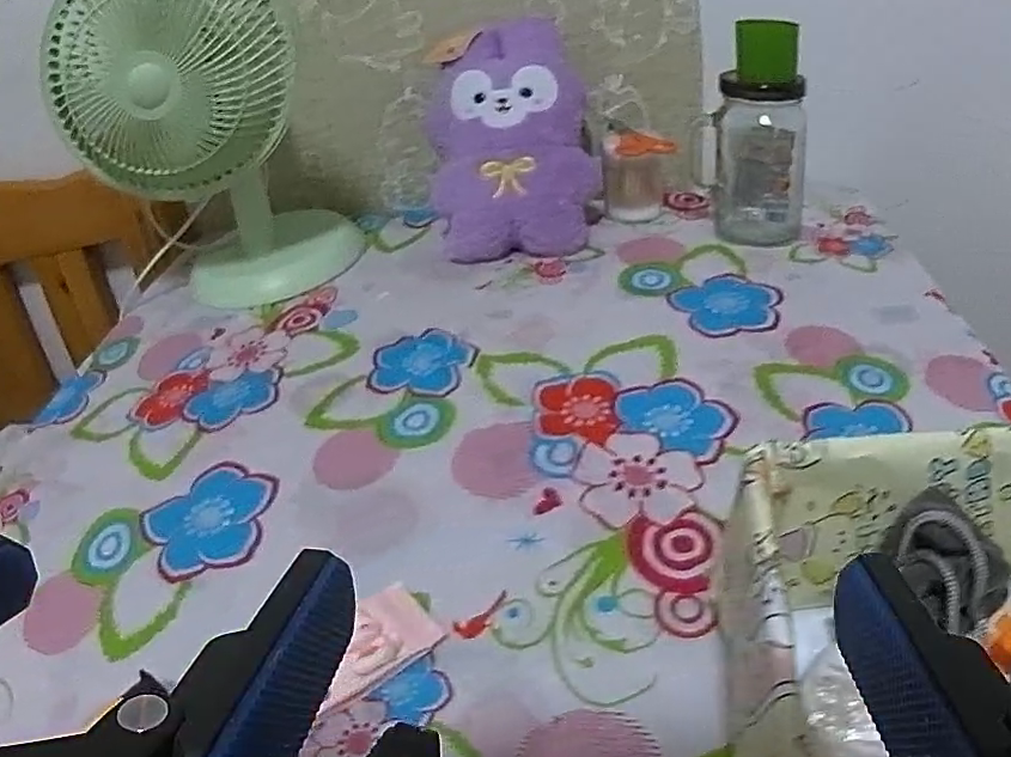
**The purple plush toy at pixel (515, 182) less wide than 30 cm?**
yep

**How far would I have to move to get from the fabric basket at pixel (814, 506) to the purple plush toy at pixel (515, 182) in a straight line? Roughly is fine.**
41 cm

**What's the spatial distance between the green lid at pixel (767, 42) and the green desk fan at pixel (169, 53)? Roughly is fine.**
44 cm

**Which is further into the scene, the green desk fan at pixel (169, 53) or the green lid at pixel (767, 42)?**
the green lid

